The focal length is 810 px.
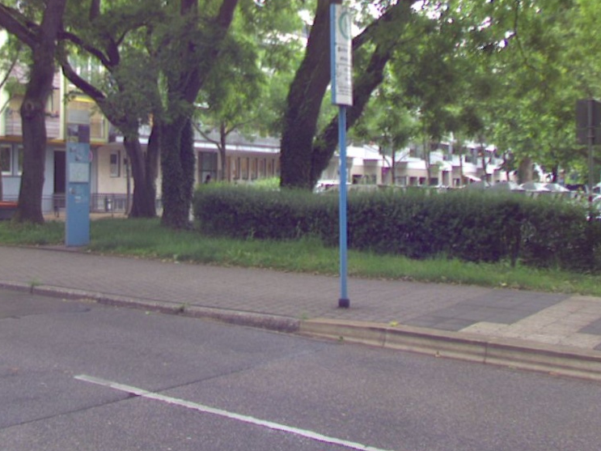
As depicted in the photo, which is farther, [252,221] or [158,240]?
[252,221]

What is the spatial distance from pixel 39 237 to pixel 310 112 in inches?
313

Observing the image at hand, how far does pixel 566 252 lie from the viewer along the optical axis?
14.0 metres

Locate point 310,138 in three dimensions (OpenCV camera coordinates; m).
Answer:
(0.22, -2.25, 21.76)

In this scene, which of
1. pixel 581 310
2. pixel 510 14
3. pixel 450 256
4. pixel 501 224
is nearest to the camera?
pixel 581 310

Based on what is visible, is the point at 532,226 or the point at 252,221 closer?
the point at 532,226

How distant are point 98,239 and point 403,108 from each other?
831cm

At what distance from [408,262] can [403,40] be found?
997 centimetres

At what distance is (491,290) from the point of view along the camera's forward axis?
11.0m

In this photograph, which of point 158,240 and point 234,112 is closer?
point 158,240

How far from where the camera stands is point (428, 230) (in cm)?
1476

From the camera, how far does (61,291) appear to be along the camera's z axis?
432 inches

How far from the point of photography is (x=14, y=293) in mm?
11025

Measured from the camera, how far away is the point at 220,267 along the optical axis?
44.4 ft

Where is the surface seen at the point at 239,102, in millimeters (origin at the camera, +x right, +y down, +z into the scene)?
(-2593, -5073, 34228)

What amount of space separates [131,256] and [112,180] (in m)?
37.8

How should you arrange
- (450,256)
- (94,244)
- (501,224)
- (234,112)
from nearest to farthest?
1. (450,256)
2. (501,224)
3. (94,244)
4. (234,112)

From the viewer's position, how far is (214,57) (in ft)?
58.5

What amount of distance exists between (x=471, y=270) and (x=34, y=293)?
6.41m

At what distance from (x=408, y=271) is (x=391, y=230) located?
3.01 metres

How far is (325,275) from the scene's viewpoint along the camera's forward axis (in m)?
12.6

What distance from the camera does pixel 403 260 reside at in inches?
539

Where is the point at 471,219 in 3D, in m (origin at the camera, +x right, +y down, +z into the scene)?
(2.85, -0.14, 14.50)
